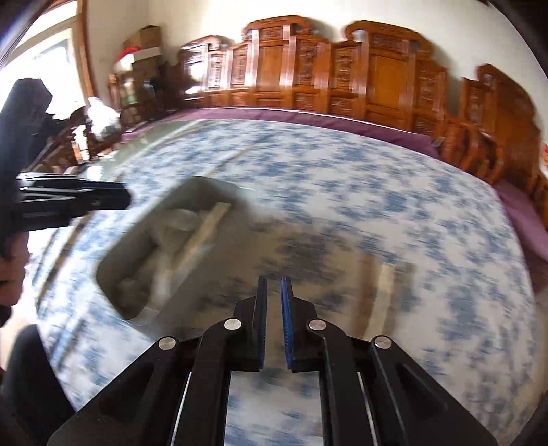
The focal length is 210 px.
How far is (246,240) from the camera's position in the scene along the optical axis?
0.886ft

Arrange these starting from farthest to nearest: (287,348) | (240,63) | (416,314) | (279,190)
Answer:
(240,63) > (279,190) > (416,314) > (287,348)

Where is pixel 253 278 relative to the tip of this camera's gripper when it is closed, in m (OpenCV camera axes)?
(-0.023, 0.016, 0.106)

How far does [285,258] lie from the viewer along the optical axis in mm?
252

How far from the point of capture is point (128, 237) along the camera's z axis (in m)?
0.225

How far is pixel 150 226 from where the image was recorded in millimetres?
254

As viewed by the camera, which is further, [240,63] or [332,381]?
[240,63]

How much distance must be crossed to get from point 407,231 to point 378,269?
0.091 metres

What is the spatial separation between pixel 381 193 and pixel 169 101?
78.04 inches

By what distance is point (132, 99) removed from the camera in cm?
127.1

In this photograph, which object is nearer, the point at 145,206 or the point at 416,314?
the point at 416,314

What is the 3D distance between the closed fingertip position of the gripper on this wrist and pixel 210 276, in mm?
113

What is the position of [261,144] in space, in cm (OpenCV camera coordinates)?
(-2.7, -21.1, 48.4)

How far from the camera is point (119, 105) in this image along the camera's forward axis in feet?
4.050

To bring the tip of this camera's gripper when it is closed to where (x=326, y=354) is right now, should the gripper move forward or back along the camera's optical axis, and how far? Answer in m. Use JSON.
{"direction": "back", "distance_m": 0.067}

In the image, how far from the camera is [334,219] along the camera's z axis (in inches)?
11.52

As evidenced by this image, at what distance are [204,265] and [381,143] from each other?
53.6 cm

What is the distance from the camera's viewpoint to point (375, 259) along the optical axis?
24.0 cm

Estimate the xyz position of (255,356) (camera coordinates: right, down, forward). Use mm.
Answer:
(-6, 46, 67)

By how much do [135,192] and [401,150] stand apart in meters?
0.659

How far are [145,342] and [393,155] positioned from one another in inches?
23.30

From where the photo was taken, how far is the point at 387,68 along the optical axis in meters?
0.749

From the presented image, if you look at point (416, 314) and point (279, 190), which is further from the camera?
point (279, 190)

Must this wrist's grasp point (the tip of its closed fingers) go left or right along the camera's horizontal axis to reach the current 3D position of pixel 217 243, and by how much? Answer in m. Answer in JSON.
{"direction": "left", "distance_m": 0.058}

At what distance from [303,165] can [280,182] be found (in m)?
0.075

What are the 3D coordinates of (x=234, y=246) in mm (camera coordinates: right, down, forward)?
(-46, 17, 246)

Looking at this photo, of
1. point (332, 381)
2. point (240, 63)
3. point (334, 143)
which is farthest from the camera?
point (240, 63)
